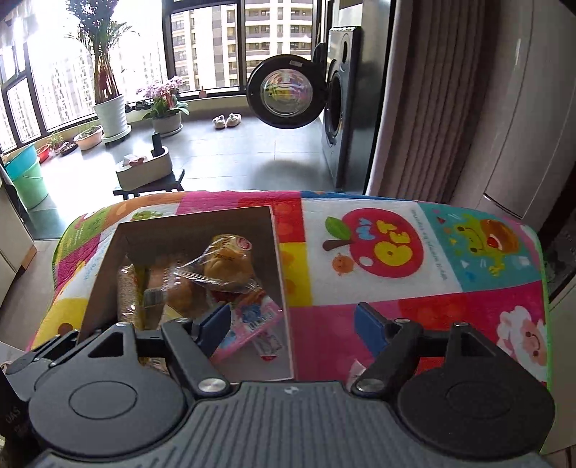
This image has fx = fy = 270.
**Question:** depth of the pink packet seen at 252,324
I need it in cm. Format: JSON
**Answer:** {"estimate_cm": 23.7}

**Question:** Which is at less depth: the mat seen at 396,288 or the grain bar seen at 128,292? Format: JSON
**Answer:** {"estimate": "grain bar"}

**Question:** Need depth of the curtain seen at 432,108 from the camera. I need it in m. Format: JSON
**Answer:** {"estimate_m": 0.621}

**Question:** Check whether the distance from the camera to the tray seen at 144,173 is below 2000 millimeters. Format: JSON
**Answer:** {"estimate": true}

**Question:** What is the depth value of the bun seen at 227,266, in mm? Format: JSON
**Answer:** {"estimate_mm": 257}

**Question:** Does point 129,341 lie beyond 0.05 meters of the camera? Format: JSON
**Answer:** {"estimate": true}

